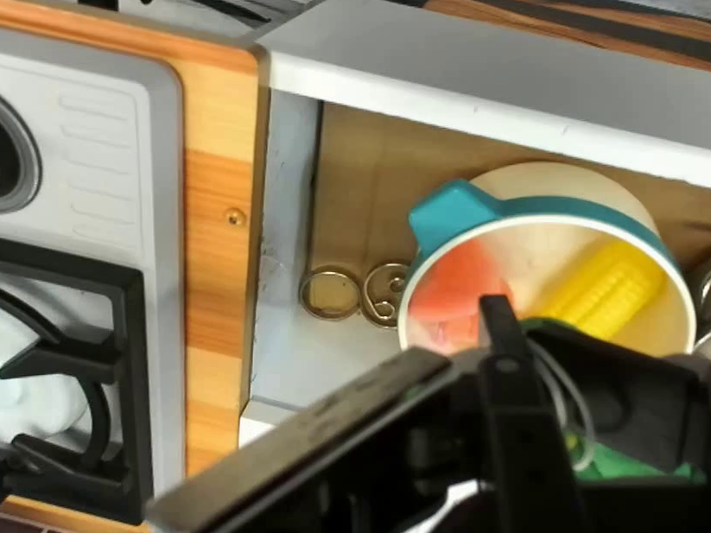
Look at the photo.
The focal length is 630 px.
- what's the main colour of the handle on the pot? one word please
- teal
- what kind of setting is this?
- it looks like a toy or mock kitchen, with a stove beside an open compartment.
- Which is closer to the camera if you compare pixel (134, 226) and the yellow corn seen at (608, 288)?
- Closer: pixel (134, 226)
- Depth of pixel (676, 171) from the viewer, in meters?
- Its depth is about 0.207 metres.
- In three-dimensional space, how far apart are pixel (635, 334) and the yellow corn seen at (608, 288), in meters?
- I'd say 0.025 metres.
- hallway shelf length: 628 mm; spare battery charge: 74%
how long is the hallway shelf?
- the hallway shelf is 628 mm long.
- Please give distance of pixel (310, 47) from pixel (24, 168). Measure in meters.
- About 0.105 metres apart.
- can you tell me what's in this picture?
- a black gripper is over a white and teal pot with a toy corn and a reddish item inside, next to a stove with a wooden edge.
